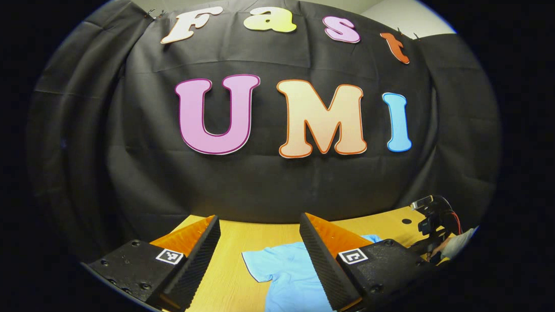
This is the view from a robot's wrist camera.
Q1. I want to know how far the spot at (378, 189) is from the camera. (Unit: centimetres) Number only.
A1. 56.7

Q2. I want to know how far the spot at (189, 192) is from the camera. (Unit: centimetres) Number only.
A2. 54.3

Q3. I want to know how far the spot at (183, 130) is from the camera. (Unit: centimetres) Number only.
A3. 49.5

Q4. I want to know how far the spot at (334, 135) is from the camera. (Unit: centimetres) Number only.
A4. 52.4

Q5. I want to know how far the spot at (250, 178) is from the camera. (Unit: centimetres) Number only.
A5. 53.8

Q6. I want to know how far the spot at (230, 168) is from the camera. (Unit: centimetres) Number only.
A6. 52.9

